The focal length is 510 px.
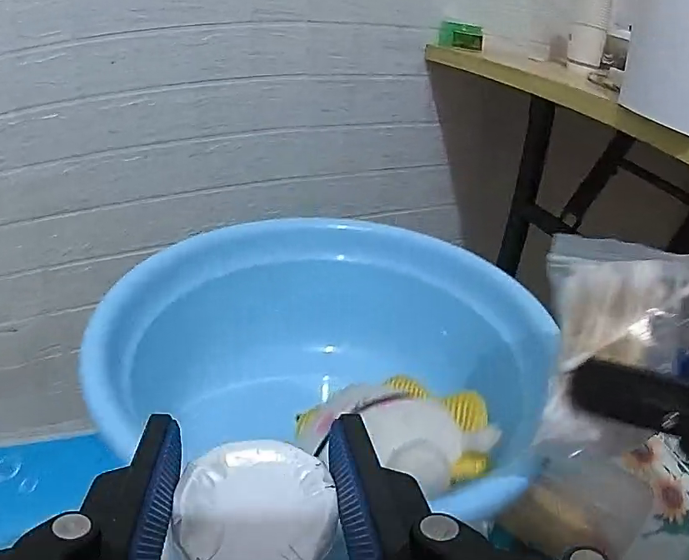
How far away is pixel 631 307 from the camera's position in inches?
6.63

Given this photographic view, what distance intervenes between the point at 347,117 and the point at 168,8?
0.302 meters

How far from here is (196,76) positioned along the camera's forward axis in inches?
23.72

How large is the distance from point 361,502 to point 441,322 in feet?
0.882

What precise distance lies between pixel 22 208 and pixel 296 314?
453 millimetres

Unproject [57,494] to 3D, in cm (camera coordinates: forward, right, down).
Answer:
(24.8, -16.6, 12.9)

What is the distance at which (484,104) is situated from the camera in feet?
2.717

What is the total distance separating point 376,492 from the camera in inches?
3.63

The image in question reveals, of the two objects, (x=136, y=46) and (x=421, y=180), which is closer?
(x=136, y=46)

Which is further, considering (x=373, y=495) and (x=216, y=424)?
(x=216, y=424)

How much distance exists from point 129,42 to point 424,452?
0.582 m

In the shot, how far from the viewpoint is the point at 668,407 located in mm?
135

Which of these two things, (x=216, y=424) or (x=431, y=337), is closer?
(x=216, y=424)

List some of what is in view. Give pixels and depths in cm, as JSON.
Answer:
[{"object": "blue basin", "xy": [313, 274], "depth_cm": 36.9}, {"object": "round white puck", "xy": [255, 515], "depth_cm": 10.4}]

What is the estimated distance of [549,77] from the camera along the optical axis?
54.8cm

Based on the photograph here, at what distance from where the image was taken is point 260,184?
72.3 cm

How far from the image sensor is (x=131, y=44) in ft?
1.783

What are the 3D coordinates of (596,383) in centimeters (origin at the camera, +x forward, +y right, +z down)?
(15.6, 8.6, 3.3)
